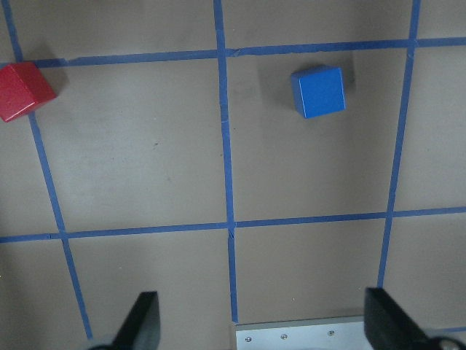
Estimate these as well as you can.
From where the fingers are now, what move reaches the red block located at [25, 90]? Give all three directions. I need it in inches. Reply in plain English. The displacement from the fingertips to the red block located at [25, 90] in the end-effector frame is 10 inches to the left, 5 inches up and 9 inches forward.
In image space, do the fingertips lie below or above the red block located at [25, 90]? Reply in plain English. The fingertips appear below the red block located at [25, 90] in the image.
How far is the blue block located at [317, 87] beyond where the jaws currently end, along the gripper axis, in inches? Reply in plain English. Only counting the approach direction, the blue block located at [317, 87] is forward of the fingertip plane by 10 inches.
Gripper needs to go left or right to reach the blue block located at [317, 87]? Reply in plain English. Relative to my fingers, the blue block located at [317, 87] is on my right.
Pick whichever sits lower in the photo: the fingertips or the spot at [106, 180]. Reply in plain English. In the photo, the fingertips appear lower than the spot at [106, 180].
